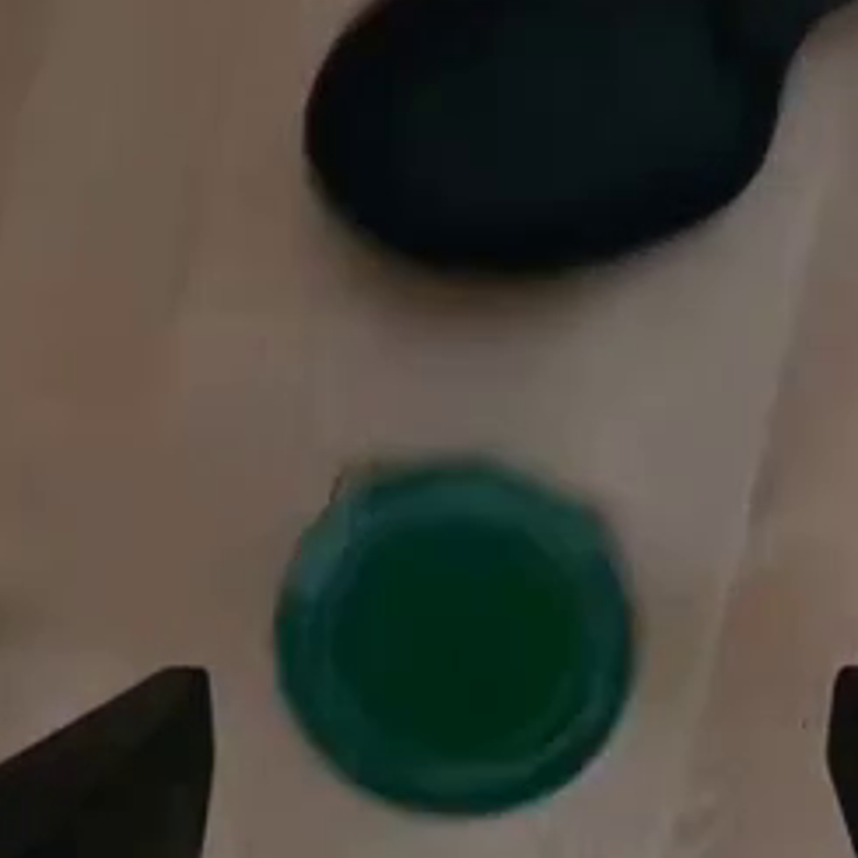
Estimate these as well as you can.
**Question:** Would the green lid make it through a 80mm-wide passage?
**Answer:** Yep

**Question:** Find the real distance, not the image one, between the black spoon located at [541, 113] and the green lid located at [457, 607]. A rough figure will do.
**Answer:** Around 121mm, point to point.

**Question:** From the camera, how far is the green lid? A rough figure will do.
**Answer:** It's about 134mm away.

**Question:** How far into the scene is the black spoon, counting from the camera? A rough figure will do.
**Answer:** It's roughly 215mm from the lens.

